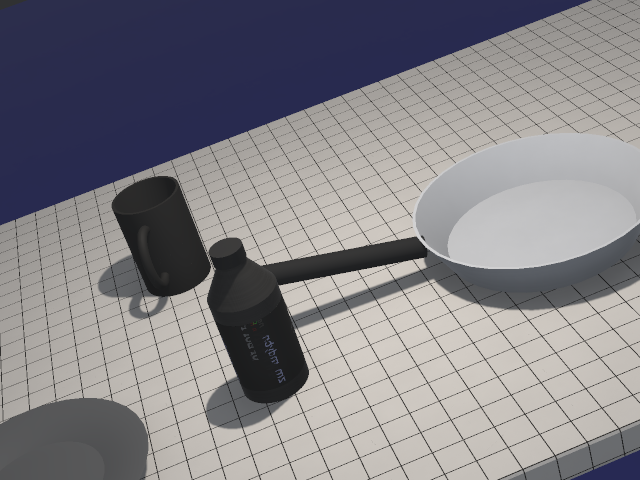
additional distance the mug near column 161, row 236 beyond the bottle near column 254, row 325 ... 0.20 meters
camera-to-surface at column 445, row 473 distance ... 0.87 meters
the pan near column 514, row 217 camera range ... 1.13 meters
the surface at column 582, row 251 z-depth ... 1.05 meters
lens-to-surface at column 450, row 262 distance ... 1.03 meters
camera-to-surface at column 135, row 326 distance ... 1.16 meters
